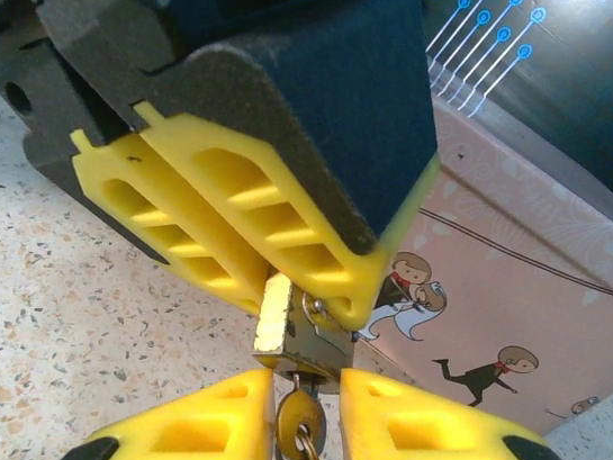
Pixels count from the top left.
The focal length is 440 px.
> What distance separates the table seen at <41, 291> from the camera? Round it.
Roughly 15 cm.
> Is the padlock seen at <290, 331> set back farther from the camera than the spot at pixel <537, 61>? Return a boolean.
False
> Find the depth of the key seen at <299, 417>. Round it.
9 cm, roughly.
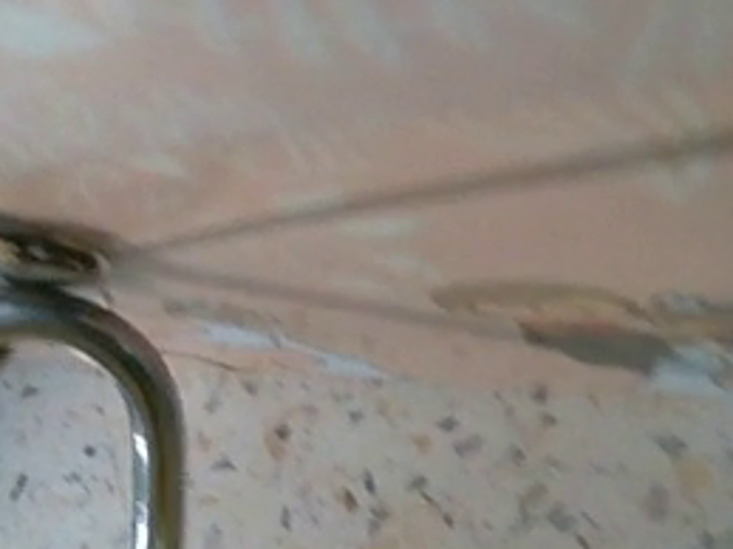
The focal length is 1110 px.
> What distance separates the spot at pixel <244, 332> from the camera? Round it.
Roughly 11 cm.
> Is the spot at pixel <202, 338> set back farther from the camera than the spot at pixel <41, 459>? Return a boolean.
False
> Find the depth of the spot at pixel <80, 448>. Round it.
15 cm, roughly.
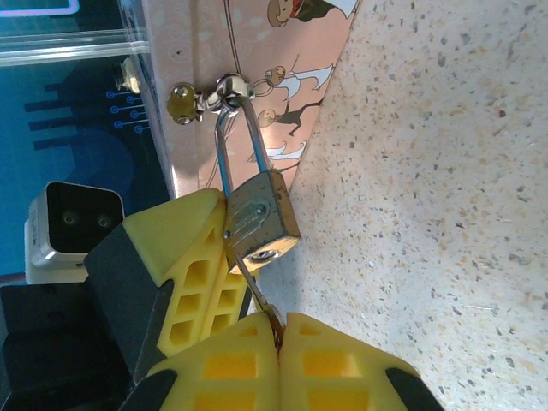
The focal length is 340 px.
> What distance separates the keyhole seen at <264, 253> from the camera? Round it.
Roughly 11 cm.
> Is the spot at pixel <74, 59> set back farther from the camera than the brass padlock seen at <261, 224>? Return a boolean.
True
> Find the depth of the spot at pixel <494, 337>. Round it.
12 cm, roughly.
